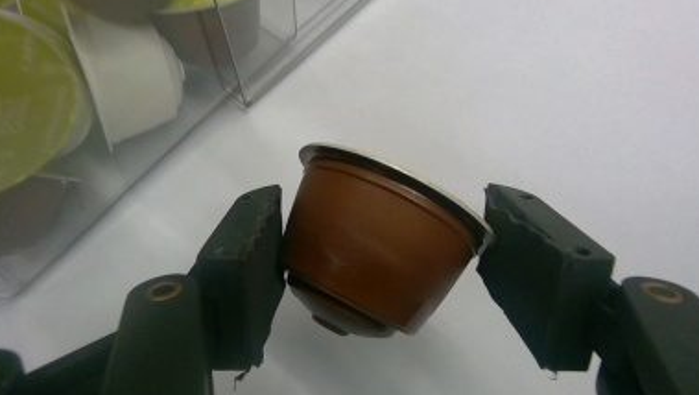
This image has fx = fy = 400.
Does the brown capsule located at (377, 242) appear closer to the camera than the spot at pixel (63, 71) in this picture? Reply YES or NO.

YES

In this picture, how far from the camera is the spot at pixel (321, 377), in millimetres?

around 146 millimetres

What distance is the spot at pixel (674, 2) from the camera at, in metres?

around 0.231 metres

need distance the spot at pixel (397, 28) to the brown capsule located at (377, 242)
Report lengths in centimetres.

around 16.8 centimetres

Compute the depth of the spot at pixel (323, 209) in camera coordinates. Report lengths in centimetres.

around 7.9 centimetres

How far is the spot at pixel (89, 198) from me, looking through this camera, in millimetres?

around 165 millimetres

